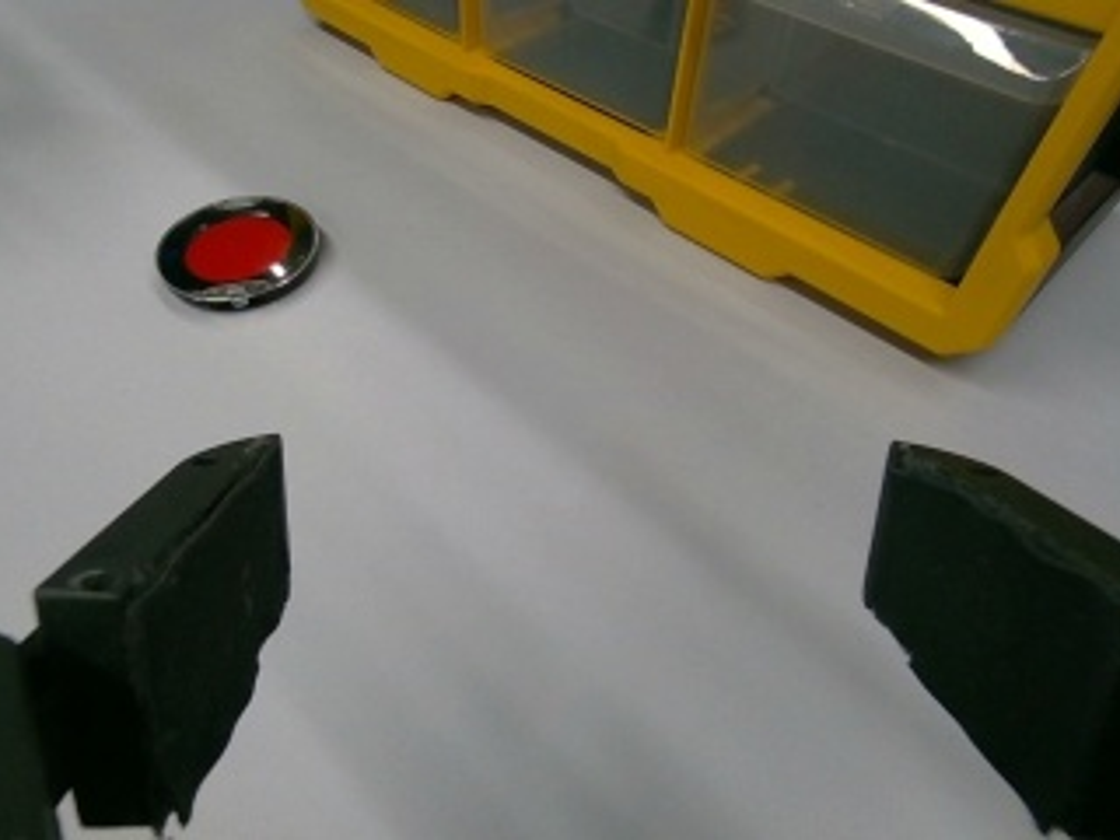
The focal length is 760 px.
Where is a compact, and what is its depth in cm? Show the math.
Location: (239, 253)
Endpoints: (172, 287), (310, 218)
Apparent span = sqrt((310 - 172)**2 + (287 - 218)**2) = 154 px
Actual span ~ 5.9 cm
Distance = focal length * actual span / apparent span = 760 * 5.9 / 154 = 29.1 cm
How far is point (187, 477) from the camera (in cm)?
8.5
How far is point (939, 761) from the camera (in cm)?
17.9
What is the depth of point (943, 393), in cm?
25.0
